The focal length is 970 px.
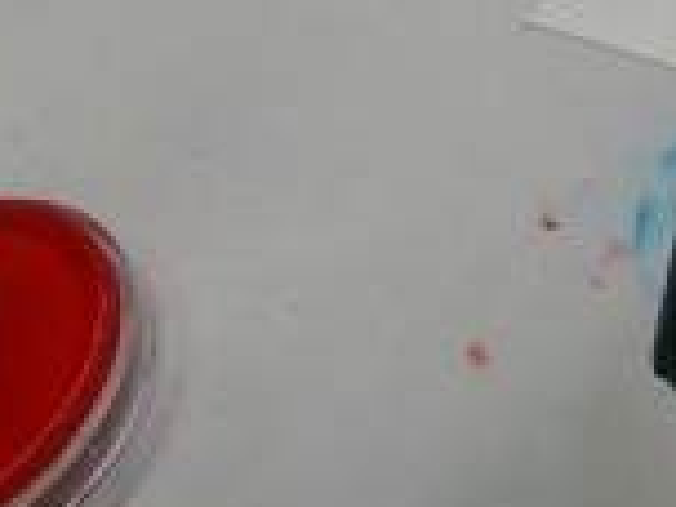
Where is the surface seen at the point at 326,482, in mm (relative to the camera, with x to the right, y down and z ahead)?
(-2, 37, 155)

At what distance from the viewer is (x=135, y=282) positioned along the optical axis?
0.630 feet

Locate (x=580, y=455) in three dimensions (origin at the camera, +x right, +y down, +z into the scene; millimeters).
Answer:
(36, 30, 148)

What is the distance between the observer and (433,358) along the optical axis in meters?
0.164

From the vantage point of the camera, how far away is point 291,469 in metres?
0.158

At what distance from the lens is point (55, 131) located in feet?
0.751

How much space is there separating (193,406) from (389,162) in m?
0.063

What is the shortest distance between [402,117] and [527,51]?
0.029m

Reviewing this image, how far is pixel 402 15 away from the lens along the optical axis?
22.0cm

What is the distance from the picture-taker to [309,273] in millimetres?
182

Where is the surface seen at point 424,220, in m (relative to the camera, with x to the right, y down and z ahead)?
(0.016, -0.006, 0.183)

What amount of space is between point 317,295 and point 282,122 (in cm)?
4.8

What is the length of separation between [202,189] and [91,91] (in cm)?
5.2

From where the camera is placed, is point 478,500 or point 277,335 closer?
point 478,500

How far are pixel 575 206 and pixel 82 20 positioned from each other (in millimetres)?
146

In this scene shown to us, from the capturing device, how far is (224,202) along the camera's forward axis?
199 mm

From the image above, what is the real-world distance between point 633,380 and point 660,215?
0.032m

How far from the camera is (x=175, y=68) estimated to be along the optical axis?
9.06 inches

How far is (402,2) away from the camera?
0.732 feet
